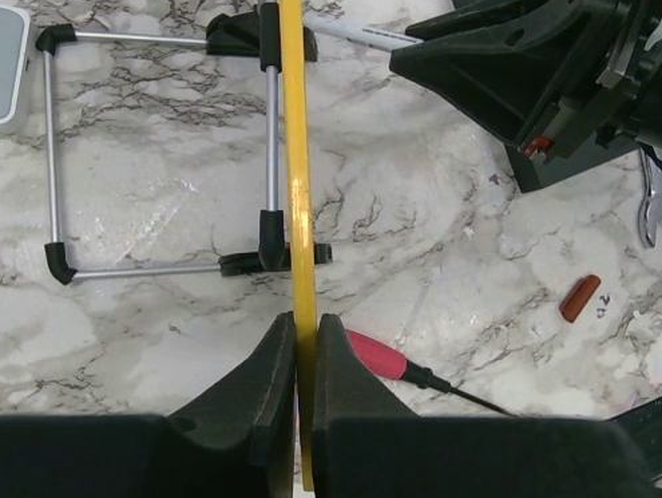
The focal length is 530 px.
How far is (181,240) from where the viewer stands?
1.109ft

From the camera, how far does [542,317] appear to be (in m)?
0.402

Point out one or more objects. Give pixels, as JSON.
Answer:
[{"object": "wire stand", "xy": [52, 153]}]

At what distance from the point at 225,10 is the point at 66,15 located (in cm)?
9.9

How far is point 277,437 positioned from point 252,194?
0.287m

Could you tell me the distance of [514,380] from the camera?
0.394 meters

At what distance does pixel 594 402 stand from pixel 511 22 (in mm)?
315

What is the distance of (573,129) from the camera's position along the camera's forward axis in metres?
0.231

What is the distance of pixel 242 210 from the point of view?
349 millimetres

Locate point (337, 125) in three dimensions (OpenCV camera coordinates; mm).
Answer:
(5, -86, 368)

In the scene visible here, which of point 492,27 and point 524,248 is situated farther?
point 524,248

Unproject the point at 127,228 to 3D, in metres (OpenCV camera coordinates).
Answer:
(-0.128, -0.013, 0.330)

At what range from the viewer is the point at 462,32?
9.82 inches

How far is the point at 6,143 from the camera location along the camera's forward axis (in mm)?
316

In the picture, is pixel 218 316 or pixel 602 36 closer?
pixel 602 36

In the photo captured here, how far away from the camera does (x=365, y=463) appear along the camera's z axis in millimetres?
32

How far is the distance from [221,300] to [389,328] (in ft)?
0.390

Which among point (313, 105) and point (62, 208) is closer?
point (62, 208)
